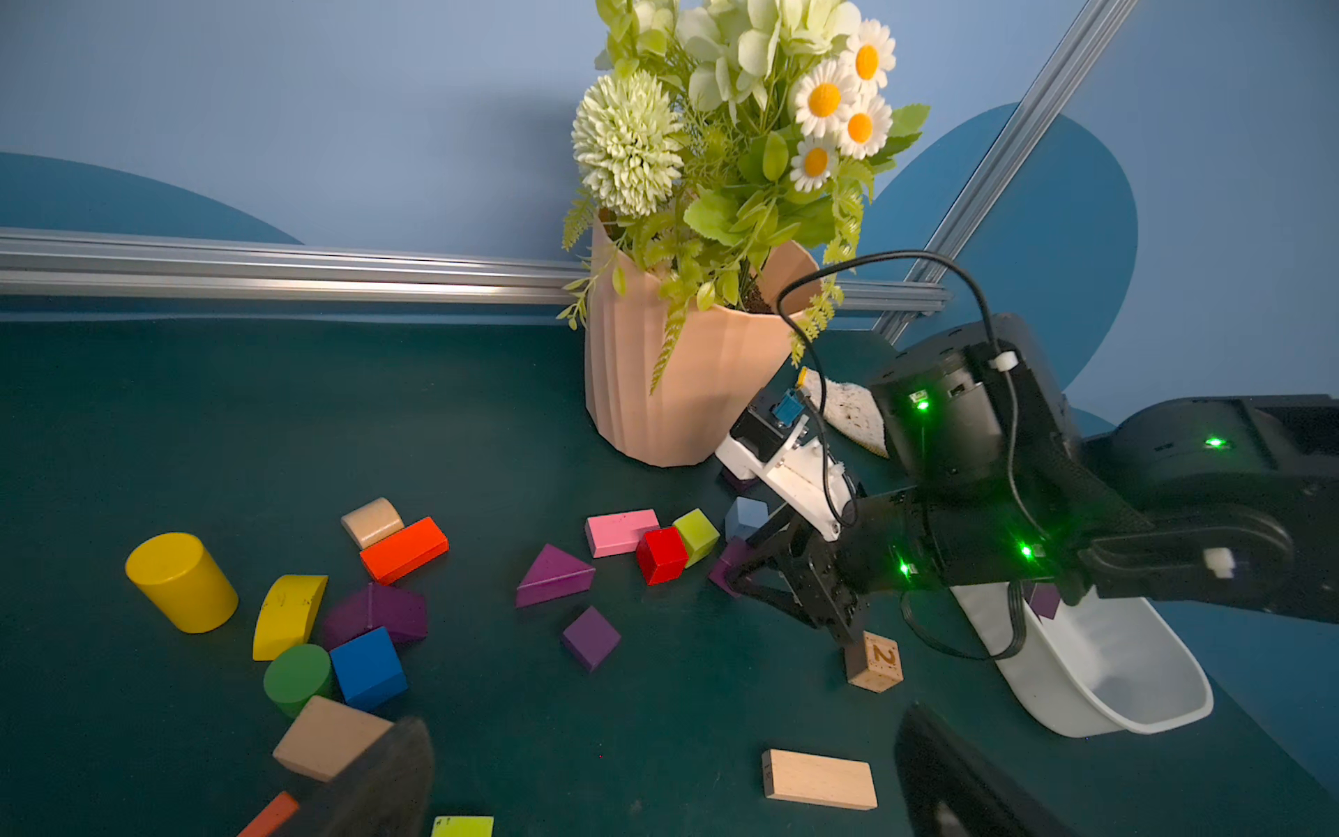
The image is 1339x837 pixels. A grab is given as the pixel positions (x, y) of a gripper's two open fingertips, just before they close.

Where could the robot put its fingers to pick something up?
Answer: [[134, 624], [242, 556]]

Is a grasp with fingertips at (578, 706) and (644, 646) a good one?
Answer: No

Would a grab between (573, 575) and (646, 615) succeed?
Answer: No

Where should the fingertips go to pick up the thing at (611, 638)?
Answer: [[562, 614], [617, 672]]

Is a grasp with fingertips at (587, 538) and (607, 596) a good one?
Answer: No

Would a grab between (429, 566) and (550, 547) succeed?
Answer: No

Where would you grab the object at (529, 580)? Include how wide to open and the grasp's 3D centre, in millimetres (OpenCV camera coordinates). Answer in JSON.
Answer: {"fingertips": [[492, 592], [609, 578]], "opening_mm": 84, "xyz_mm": [-78, 88, 342]}

